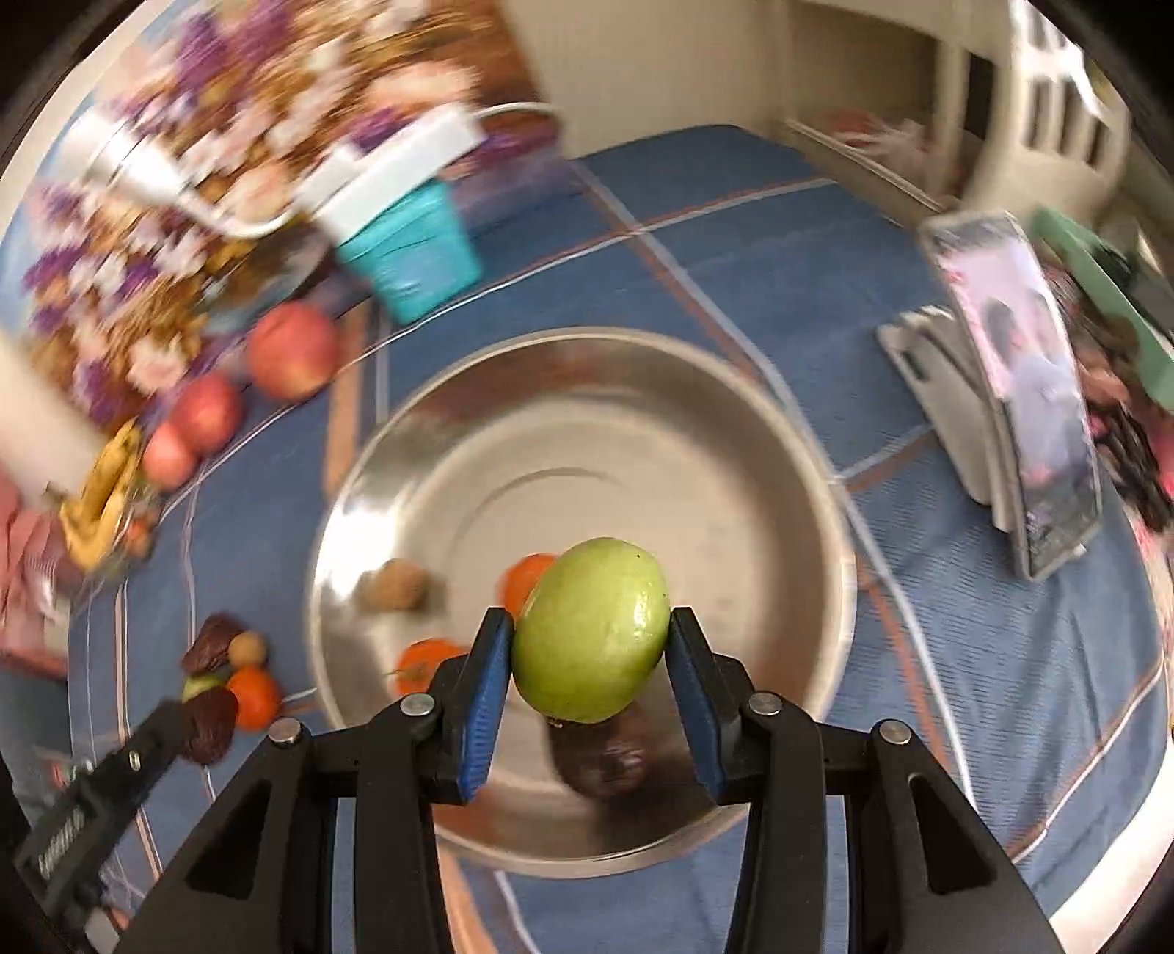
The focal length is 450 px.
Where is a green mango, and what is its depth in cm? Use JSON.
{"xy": [593, 627], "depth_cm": 9.8}
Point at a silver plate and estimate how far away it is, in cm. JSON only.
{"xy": [552, 442], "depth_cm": 21.9}
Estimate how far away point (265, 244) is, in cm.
25.7
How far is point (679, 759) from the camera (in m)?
0.14
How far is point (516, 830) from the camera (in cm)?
13.6
